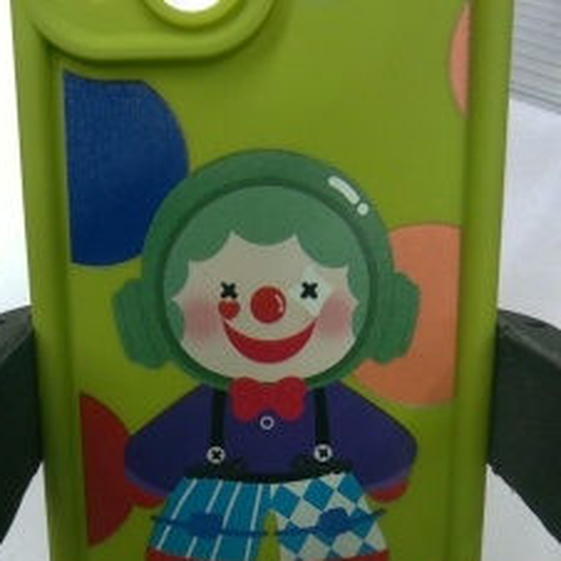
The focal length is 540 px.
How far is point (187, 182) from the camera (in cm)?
7.7
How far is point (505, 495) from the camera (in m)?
0.171
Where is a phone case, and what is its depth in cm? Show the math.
Pixel: (261, 137)
Edge pixels: (33, 297), (495, 297)
Span in the image = 495 - 33 = 462 px
Actual span ≈ 6.9 cm
Distance from the camera = focal length · actual span / span in the image = 540 · 6.9 / 462 = 8.1 cm
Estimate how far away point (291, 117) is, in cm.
7.5
